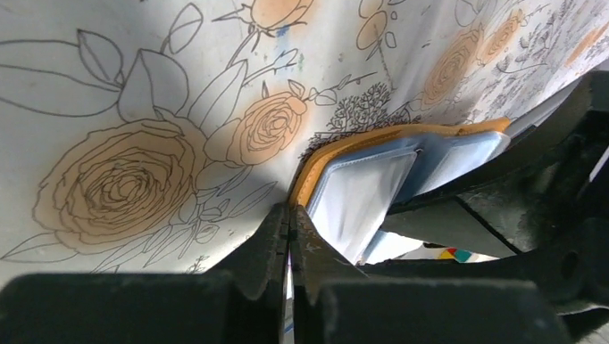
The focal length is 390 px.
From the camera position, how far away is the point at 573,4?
243 millimetres

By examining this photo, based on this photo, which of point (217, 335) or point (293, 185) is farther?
point (293, 185)

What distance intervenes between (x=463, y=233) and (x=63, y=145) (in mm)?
173

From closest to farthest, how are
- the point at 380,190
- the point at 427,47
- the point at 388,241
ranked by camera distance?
the point at 427,47
the point at 380,190
the point at 388,241

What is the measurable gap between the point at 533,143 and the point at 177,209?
129mm

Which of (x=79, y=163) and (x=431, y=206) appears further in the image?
(x=431, y=206)

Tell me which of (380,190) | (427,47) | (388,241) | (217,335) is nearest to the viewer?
(217,335)

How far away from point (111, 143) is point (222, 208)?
0.050 metres

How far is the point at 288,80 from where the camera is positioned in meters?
0.103

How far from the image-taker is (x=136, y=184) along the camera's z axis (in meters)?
0.090

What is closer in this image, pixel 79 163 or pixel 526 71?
pixel 79 163

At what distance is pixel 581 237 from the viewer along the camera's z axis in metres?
0.098

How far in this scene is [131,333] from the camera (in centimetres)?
3.1

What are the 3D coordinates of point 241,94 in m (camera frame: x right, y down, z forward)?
(-0.016, -0.019, 0.094)

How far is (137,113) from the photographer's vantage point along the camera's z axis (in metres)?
0.077

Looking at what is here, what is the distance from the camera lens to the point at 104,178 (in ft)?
0.272

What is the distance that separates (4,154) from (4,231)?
0.063 feet

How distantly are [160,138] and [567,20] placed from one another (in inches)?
11.27

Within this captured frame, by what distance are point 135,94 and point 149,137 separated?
0.041 ft

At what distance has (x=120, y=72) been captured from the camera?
0.069 metres

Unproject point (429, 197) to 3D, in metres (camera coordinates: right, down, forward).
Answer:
(0.059, 0.012, 0.183)

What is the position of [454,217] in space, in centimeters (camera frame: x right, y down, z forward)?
(7.0, 2.1, 18.2)

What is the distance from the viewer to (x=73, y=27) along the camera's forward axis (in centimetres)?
5.9
